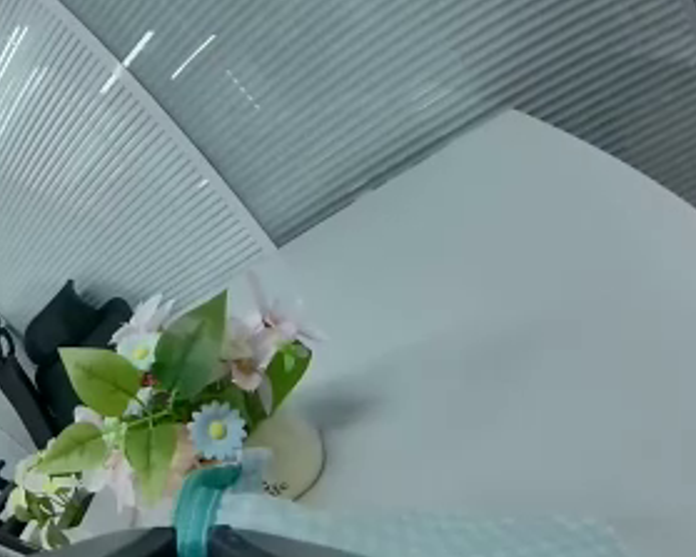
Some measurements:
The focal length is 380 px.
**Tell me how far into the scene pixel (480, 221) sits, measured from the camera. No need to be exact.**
49 cm

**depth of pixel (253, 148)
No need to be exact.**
81 cm

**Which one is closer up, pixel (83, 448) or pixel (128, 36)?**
pixel (83, 448)

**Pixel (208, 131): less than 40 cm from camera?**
no

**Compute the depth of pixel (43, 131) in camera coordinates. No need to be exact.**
73 cm

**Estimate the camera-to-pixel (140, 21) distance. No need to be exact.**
66 cm

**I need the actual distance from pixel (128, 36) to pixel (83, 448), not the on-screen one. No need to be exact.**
87 cm

